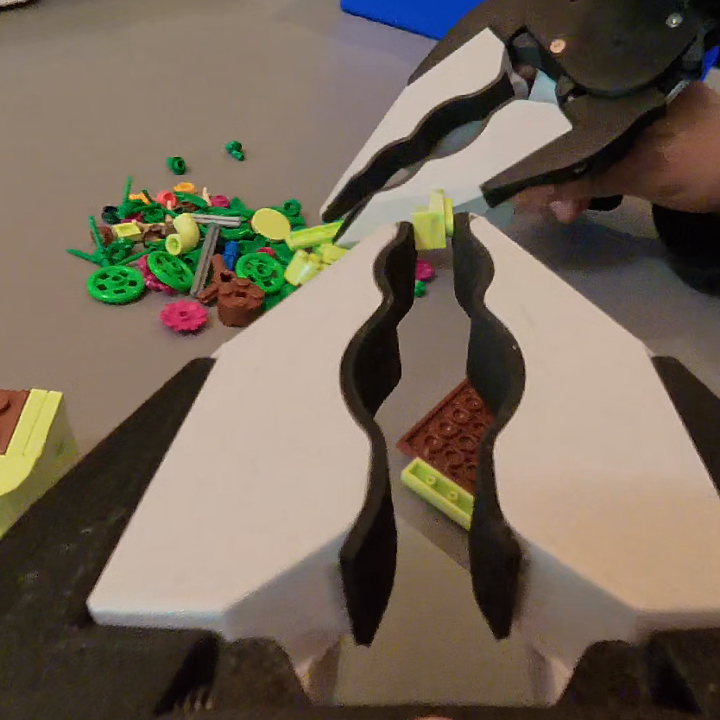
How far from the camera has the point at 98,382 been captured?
0.230 m

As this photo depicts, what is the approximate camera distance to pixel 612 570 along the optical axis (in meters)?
0.067

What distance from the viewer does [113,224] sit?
284 mm

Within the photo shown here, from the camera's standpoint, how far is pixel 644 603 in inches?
2.54

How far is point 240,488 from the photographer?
0.080 meters

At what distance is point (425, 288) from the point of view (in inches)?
11.32

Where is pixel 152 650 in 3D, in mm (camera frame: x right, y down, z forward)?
(-17, 25, 67)

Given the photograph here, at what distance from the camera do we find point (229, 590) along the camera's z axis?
0.230 feet

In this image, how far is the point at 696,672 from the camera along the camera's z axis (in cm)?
6.0

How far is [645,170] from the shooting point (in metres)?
0.288

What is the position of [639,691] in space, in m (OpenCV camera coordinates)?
(0.024, 0.027, 0.059)
